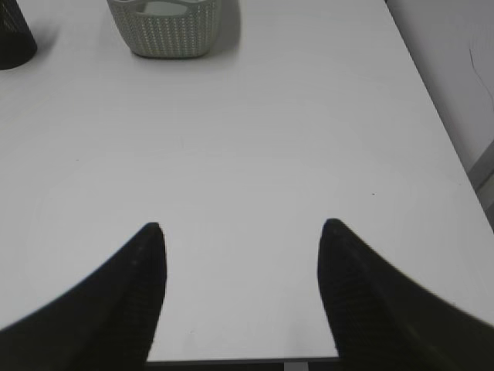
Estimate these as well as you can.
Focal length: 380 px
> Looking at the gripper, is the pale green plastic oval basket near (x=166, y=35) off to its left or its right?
The answer is left.
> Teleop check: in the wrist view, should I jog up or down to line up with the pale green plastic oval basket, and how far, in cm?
It's 2.9 cm up.
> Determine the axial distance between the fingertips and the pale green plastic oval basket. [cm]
43.3 cm forward.
